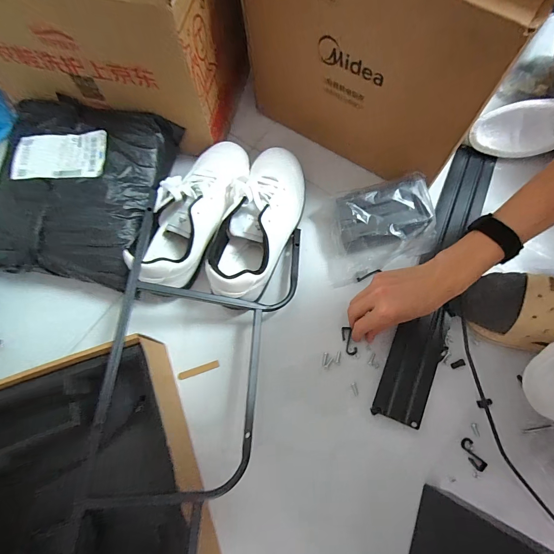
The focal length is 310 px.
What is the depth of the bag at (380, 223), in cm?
47.6
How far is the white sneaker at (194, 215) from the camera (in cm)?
47.1
